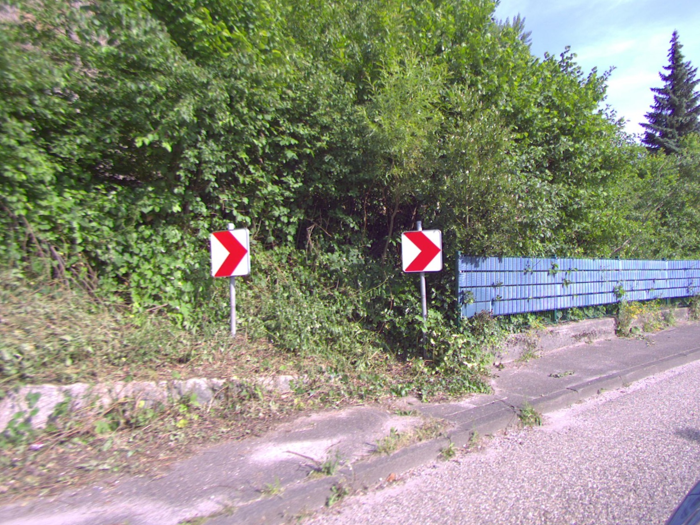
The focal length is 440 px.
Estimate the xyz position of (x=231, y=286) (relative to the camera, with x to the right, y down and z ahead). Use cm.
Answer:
(-152, 30, 574)

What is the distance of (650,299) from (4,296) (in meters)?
10.9

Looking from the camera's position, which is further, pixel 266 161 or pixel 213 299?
pixel 266 161

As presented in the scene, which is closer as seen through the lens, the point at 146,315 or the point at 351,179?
the point at 146,315

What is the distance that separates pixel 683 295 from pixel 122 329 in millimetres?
11511

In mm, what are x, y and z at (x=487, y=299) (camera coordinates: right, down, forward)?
(1891, 483, 6053)

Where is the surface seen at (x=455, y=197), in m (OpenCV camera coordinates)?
(1.37, -0.81, 5.71)

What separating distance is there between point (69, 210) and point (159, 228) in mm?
899

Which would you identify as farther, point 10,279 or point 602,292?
point 602,292

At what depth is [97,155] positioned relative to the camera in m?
4.94

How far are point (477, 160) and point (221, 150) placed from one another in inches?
128

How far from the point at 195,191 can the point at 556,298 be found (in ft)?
18.1

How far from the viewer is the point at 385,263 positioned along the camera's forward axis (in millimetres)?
6854

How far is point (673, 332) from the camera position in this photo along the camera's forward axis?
8.02 meters

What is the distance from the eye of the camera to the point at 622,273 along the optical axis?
825cm

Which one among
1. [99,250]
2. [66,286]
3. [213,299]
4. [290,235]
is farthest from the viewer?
[290,235]

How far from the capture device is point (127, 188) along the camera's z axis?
582 cm

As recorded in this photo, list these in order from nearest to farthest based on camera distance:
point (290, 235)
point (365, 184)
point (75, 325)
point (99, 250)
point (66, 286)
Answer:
point (75, 325) < point (66, 286) < point (99, 250) < point (365, 184) < point (290, 235)

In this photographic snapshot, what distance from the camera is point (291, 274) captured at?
624cm

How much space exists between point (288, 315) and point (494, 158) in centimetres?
339

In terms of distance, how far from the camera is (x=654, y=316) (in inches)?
333

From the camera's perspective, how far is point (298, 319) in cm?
554

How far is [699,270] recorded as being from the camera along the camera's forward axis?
10163 mm
